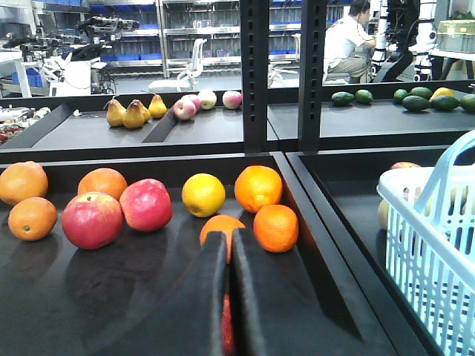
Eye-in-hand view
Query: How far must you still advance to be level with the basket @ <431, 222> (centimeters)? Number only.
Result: 22.2
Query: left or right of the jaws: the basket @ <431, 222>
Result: right
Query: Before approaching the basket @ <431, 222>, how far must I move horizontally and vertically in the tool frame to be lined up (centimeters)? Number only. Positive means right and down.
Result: 20.9, 12.3
